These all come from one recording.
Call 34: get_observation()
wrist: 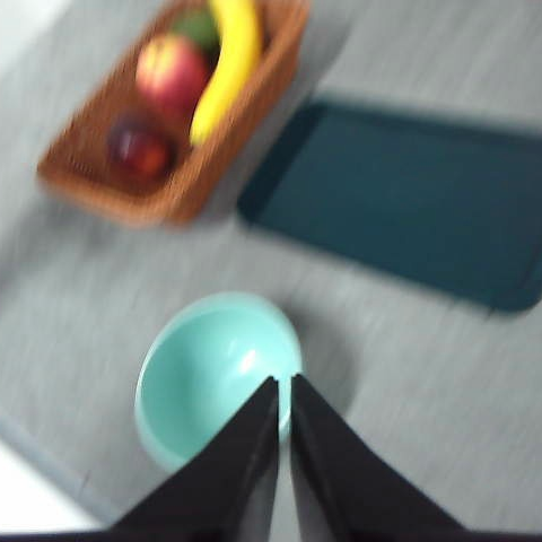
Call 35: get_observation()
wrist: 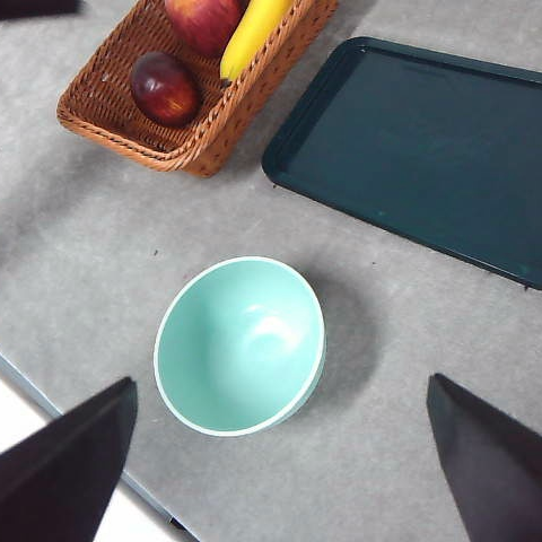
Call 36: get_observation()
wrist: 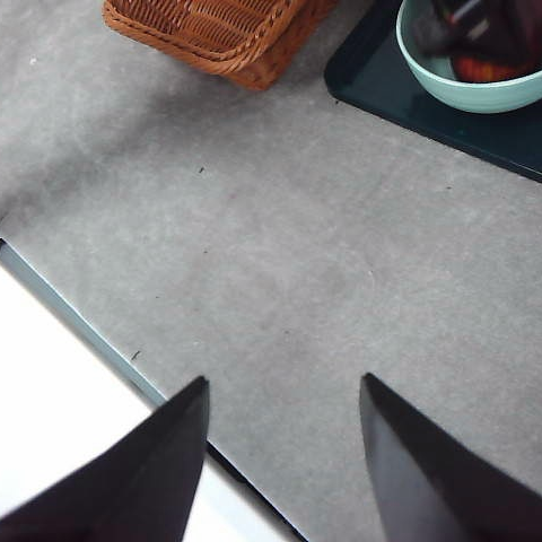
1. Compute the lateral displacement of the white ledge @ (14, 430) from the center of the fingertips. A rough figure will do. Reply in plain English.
For the white ledge @ (14, 430): 20 cm left.
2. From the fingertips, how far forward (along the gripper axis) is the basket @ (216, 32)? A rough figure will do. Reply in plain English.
That'd be 41 cm.
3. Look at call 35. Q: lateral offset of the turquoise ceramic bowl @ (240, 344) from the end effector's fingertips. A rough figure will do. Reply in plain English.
That's 3 cm left.
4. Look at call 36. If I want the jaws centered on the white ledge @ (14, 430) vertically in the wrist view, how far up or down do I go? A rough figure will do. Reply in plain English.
Roughly 18 cm down.
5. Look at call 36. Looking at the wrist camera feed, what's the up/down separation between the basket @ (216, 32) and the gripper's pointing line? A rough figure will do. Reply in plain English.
11 cm up in the tool frame.
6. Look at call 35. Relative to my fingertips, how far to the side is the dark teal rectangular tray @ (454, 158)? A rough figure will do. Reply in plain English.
Around 13 cm right.
